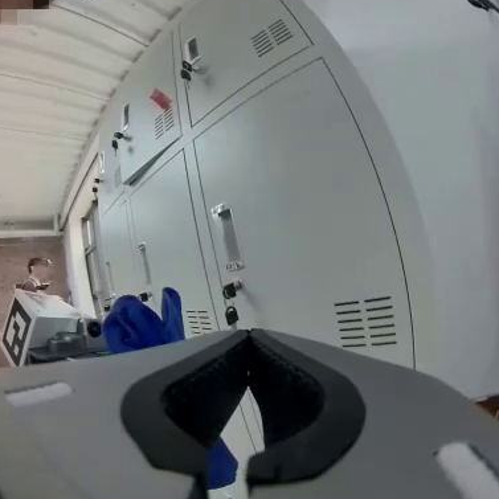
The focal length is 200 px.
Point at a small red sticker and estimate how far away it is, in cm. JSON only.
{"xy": [158, 95], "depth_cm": 43.0}
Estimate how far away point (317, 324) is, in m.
0.239
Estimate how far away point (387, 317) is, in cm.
19.1
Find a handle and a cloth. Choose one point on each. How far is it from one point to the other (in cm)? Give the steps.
Handle: pixel (223, 213), depth ≈ 32.1 cm
Cloth: pixel (134, 326), depth ≈ 12.9 cm
Gap in the image plane ≈ 11.0 cm
Depth gap = 32.1 - 12.9 = 19.2 cm
Straight-line distance = √(gap in the image plane² + depth gap²) = √(11.0² + 19.2²) = 22.1 cm
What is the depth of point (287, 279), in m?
0.261
